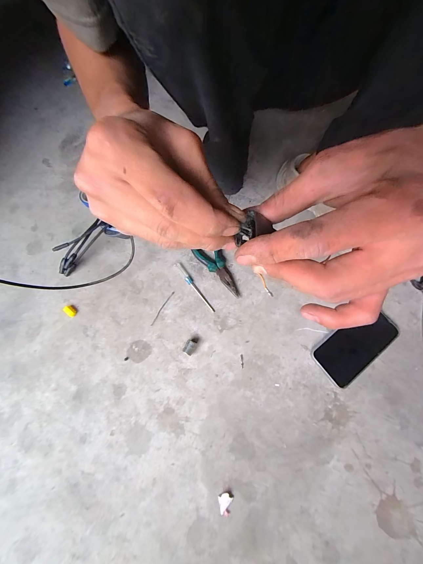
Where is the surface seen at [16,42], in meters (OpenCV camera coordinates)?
(-0.516, -0.633, 0.599)

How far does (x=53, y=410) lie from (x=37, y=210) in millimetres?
414

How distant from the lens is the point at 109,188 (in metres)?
0.126

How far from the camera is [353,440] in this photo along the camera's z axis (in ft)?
1.246

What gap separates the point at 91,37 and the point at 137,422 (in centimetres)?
49.1

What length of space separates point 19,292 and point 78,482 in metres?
0.351

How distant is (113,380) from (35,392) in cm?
13.6

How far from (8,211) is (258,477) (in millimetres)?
713

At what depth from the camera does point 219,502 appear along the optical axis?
1.158 ft

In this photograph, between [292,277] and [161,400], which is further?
[161,400]

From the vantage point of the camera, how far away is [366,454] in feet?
1.229

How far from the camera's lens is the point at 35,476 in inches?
14.32

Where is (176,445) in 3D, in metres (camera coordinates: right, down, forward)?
(-0.057, 0.272, 0.377)

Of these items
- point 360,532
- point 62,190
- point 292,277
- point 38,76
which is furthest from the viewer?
point 38,76

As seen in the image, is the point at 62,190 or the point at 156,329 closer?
the point at 156,329

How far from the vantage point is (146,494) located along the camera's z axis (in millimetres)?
359

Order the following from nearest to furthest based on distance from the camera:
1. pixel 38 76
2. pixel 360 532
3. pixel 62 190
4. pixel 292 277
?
pixel 292 277, pixel 360 532, pixel 62 190, pixel 38 76

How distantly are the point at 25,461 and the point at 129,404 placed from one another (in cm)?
17.9

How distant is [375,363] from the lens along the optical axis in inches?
16.21

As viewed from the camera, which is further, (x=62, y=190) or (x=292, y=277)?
(x=62, y=190)

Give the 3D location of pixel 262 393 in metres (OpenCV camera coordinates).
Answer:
(0.089, 0.195, 0.398)

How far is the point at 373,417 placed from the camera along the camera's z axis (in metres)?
0.392

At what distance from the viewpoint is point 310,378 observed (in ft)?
1.330
